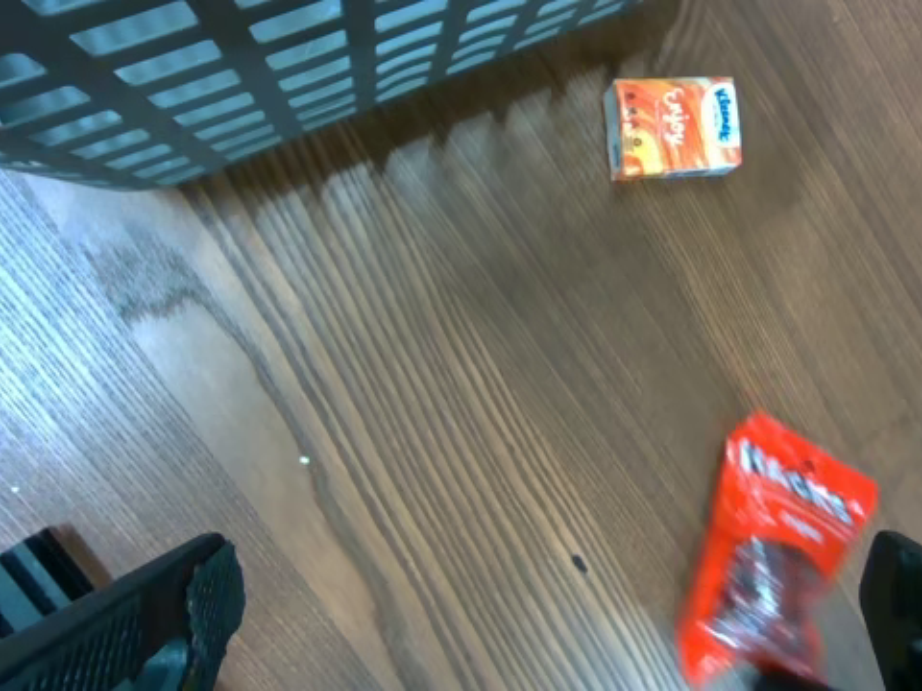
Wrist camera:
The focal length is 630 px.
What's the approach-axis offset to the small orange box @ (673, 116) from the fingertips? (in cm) Measured along the approach axis, the fingertips are short of the small orange box @ (673, 116) by 29.7 centimeters.
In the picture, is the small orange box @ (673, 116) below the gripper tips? No.
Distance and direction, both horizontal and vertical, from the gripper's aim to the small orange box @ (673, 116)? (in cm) For the TCP to aim directly at the small orange box @ (673, 116), the required in-plane correction is 6.7 centimeters right and 3.5 centimeters up.
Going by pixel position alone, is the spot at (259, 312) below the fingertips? No.
